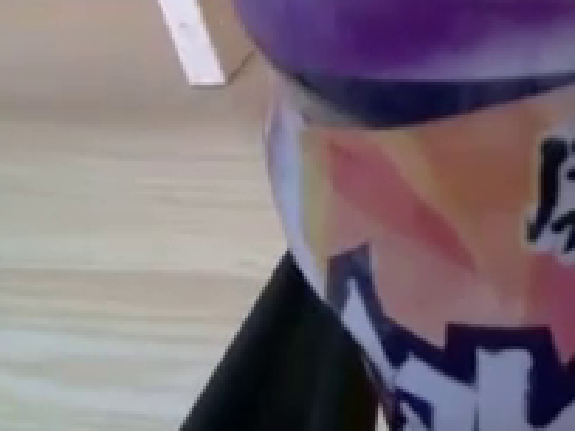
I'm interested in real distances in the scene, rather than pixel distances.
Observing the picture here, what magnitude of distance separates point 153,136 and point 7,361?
0.376 ft

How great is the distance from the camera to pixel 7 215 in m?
0.358

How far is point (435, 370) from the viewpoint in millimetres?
72

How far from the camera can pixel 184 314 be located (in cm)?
28.2

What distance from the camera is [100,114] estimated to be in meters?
0.402

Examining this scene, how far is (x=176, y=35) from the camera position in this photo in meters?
0.401

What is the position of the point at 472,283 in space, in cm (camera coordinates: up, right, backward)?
(-0.5, 1.3, -6.5)

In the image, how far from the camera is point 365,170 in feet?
0.214

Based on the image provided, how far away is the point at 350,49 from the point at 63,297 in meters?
0.260

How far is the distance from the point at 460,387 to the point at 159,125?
31.9 cm

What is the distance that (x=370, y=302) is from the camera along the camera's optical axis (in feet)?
0.238

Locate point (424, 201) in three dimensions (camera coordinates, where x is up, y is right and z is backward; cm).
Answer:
(0.1, 1.0, -6.4)

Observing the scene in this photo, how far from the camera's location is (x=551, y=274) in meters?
0.062

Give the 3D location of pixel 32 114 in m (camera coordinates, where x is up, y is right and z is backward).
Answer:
(0.042, -0.102, -0.419)

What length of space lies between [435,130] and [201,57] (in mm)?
345

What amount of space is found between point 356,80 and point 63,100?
0.374 metres

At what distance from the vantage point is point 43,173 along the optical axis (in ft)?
1.232
